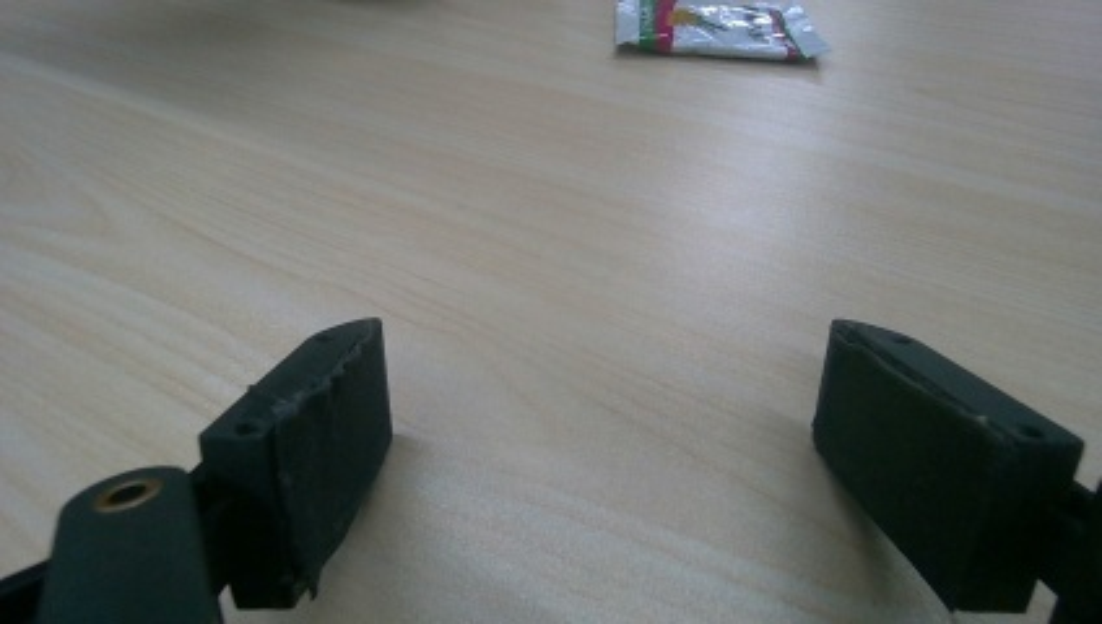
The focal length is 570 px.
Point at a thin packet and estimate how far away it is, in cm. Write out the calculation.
Position in the image: (674, 27)
Edge pixels: (617, 29), (814, 29)
Apparent size = 814 - 617 = 197 px
Physical size ≈ 8.2 cm
Distance from the camera = focal length * physical size / apparent size = 570 * 8.2 / 197 = 23.7 cm
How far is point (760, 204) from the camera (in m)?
0.16
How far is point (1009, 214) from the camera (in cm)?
15.4
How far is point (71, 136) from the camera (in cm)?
18.0
